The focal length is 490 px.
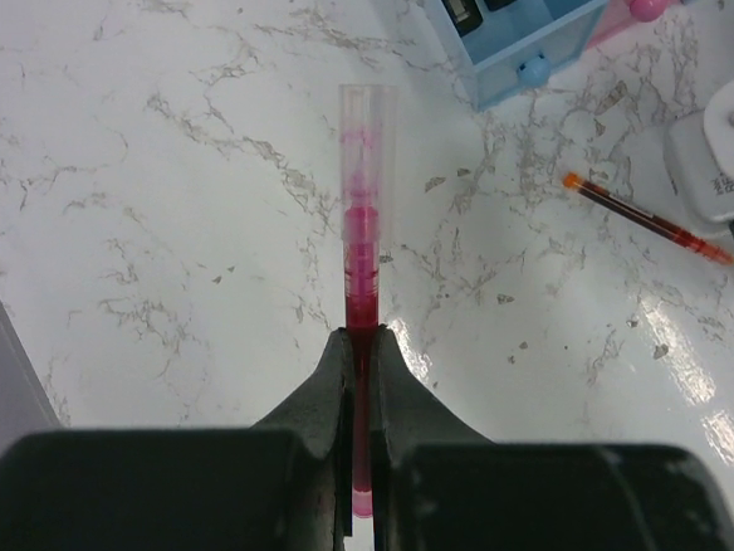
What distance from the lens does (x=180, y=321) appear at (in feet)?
1.217

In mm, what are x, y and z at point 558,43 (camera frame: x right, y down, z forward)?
(109, -132, 279)

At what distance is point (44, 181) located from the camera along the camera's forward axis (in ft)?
1.281

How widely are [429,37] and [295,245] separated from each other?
0.566ft

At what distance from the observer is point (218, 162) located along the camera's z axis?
1.200 ft

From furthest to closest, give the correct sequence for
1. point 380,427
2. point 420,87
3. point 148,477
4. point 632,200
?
point 420,87
point 632,200
point 380,427
point 148,477

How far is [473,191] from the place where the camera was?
33.5cm

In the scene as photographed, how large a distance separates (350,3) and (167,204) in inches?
7.80

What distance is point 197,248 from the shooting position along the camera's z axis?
36.8 cm

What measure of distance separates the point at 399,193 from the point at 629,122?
0.157 m

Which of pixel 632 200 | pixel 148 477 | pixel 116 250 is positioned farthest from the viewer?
pixel 116 250

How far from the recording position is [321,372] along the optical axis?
0.352 ft

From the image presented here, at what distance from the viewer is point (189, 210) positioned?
370 mm

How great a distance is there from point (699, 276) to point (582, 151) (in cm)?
10.9

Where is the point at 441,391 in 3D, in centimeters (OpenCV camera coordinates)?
(5.1, 8.0, 33.9)

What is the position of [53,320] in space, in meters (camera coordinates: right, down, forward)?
(-0.249, 0.035, 0.389)

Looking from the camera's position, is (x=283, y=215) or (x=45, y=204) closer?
(x=283, y=215)

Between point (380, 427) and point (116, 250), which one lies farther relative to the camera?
point (116, 250)

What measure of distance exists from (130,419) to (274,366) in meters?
0.125

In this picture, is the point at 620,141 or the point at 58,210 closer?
the point at 620,141

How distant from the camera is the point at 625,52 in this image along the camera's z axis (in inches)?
12.54

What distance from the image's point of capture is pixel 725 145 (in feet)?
0.522

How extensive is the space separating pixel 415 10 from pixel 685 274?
25.3cm
